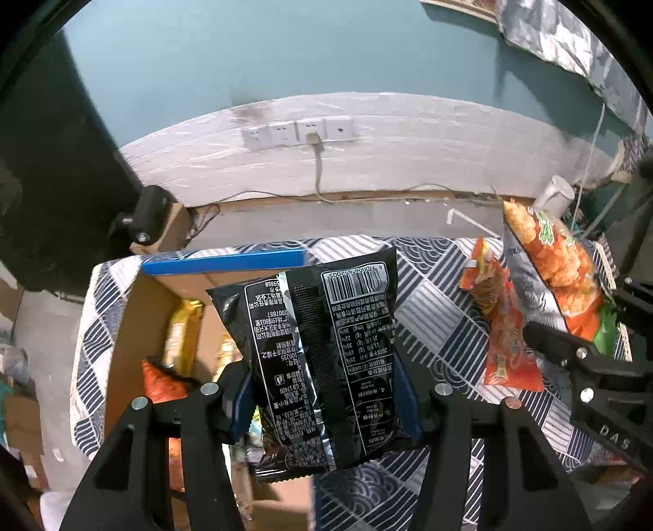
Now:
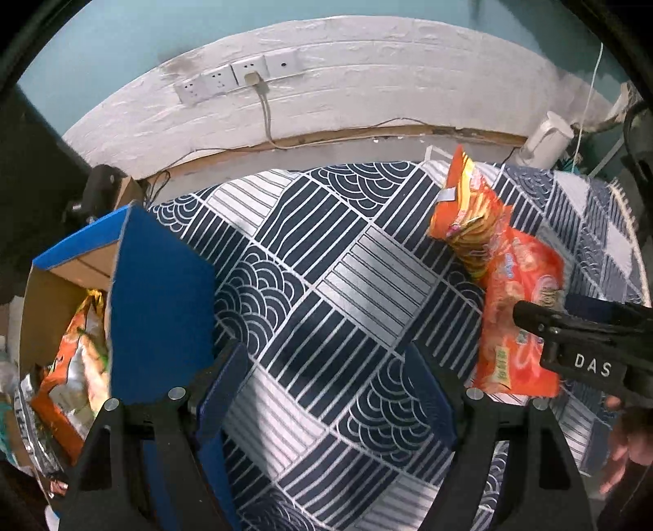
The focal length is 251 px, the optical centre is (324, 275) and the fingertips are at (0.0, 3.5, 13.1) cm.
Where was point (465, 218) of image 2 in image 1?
[481, 278]
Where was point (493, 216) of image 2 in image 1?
[497, 276]
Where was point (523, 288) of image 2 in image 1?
[514, 319]
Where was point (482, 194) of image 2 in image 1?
[491, 264]
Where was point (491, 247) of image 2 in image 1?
[496, 294]
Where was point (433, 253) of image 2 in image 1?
[460, 298]
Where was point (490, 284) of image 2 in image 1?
[494, 317]
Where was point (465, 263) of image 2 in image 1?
[479, 305]
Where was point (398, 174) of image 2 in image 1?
[442, 247]
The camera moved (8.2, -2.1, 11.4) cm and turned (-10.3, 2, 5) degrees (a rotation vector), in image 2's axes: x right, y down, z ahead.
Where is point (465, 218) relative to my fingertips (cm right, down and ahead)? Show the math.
Match in image 1: (481, 278)
Lens distortion: too large to triangulate
Estimated depth ≈ 14.6 cm
Right of the camera ≈ 9.5 cm
Down from the camera ≈ -3.8 cm
From the fingertips = (right, down, depth) - fingertips = (9.5, -3.8, 14.6) - (0.0, 3.5, 13.1) = (9.5, -7.3, 1.5) cm
Between the fingers? no
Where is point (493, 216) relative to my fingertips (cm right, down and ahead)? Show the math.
Match in image 1: (497, 276)
Lens distortion: too large to triangulate
Estimated depth ≈ 14.2 cm
Right of the camera ≈ 11.7 cm
Down from the camera ≈ -4.1 cm
From the fingertips = (right, down, depth) - fingertips = (11.7, -4.1, 14.2) - (0.0, 3.5, 13.1) = (11.7, -7.6, 1.1) cm
Between the fingers? no
